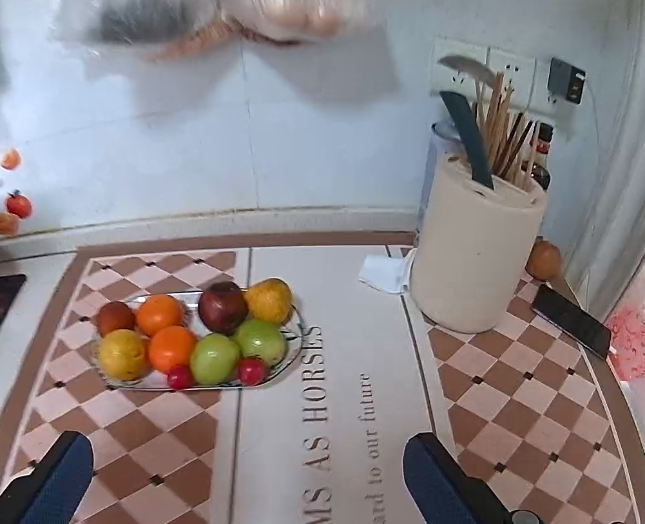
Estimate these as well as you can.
What's the 3D distance the phone at pixel (572, 321) to the worktop at pixel (379, 234), in centimetres? Just the number. -> 36.4
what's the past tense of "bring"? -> brought
Give me the depth of the point at (54, 355). (in centimetres) Just the number. -> 45.9
What is the depth separation between the point at (231, 459) and the worktop at pixel (379, 234), the farther of the two, in centimetres? Just the number. -> 31.5
Find which of the cream utensil holder at pixel (475, 254) and the phone at pixel (572, 321) lies farther from the camera. -> phone
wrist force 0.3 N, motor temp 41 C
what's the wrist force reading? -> 0.3 N
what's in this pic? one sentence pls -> A clear tray of assorted fruit and a cream utensil holder sit on a checkered surface against a pale wall, with dark gripper fingers at the bottom.
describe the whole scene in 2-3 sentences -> A brown and pink checkered surface with a white printed strip down the middle holds a clear tray of fruit on the left. On the right are a cream holder with utensils and chopsticks, a white cloth and a black phone-like device. Wall sockets and hanging plastic bags are on the pale wall behind, and two dark gripper fingers show at the bottom.
